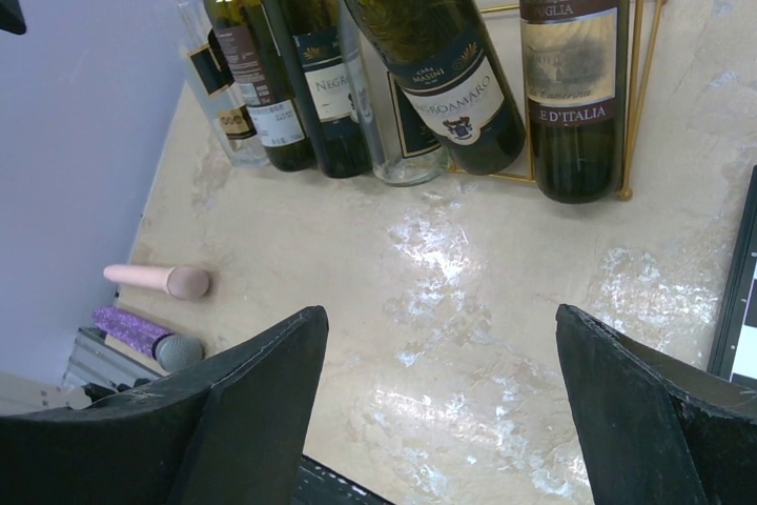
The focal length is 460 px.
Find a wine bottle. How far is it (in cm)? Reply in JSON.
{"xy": [574, 31], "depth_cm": 30.0}
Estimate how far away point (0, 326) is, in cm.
66.1
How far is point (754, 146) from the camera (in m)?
0.369
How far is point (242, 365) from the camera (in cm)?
9.1
